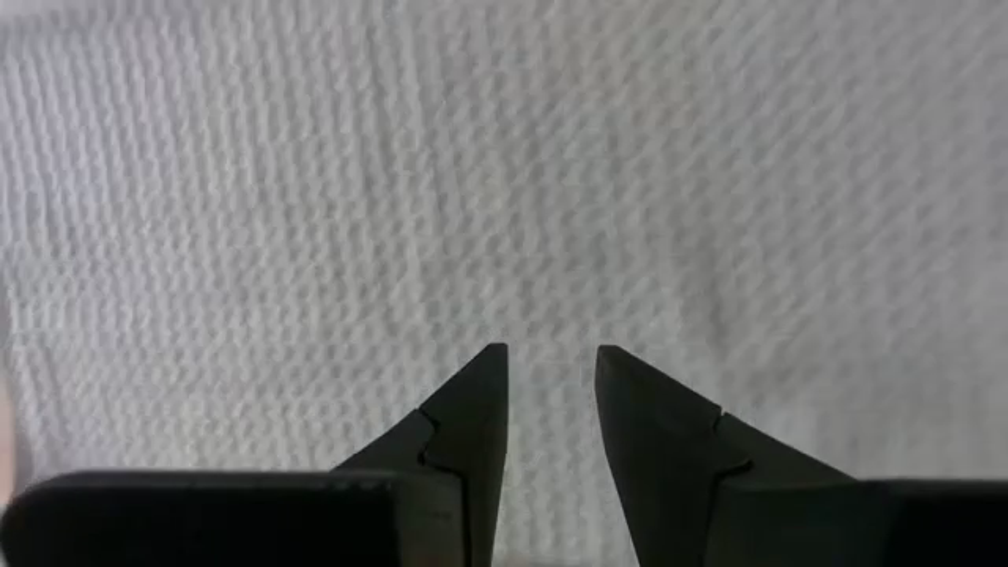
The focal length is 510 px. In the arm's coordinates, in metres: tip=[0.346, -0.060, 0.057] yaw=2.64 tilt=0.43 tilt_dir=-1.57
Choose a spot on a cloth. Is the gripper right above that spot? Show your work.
Cloth: pixel (337, 189)
Going straight down, the gripper lands at: (574, 356)
Gap right in the picture ≈ -0.075 m
Gap up in the picture ≈ 0.053 m
Picture right, in the arm's axes = (cos(yaw), sin(yaw)) = (cos(2.64), sin(2.64)) = (-0.877, 0.481)
Picture up, in the arm's axes = (-sin(yaw), cos(yaw)) = (-0.481, -0.877)
Move = gap right × picture right + gap up × picture up = -0.075 × (-0.877, 0.481) + 0.053 × (-0.481, -0.877) = (0.040, -0.083) m
Goal = tip + move = (0.346, -0.060) + (0.040, -0.083) = (0.386, -0.143) m
Distance to move = √(0.040² + (-0.083)²) = 0.092 m
Lined up (within 0.02 m)? 0.092 ≥ 0.02, so no
